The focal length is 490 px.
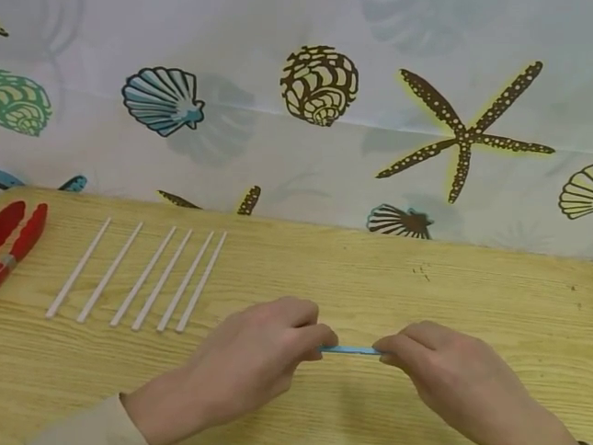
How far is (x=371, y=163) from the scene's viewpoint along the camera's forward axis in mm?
592

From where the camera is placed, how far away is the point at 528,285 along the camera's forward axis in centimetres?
61.9

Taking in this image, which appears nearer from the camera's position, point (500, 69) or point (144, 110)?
point (500, 69)

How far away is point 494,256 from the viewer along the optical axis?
25.67 inches

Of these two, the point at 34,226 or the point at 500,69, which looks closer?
the point at 500,69

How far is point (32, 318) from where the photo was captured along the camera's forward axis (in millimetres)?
553

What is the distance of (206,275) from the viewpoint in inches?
23.77

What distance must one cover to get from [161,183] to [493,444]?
20.34 inches

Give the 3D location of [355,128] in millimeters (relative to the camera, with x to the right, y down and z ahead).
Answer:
(69, -120, 556)

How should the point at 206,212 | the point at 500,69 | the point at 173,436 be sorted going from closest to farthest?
the point at 173,436, the point at 500,69, the point at 206,212

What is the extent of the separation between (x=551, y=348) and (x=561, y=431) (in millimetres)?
242

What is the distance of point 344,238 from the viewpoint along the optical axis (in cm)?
66.2

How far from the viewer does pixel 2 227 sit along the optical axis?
2.038ft

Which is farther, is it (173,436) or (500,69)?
(500,69)

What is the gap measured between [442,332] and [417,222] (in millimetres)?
288

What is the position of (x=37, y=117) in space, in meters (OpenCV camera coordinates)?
(-0.303, -0.138, 0.607)

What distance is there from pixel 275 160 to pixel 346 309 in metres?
0.220

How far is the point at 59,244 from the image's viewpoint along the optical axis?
64.2 centimetres

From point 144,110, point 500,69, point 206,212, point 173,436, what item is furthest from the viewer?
point 206,212

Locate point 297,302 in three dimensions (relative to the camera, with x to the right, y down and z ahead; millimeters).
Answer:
(1, 71, 395)

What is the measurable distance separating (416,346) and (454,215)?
1.013 feet

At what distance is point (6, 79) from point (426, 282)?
54.6 cm

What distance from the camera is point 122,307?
562 mm
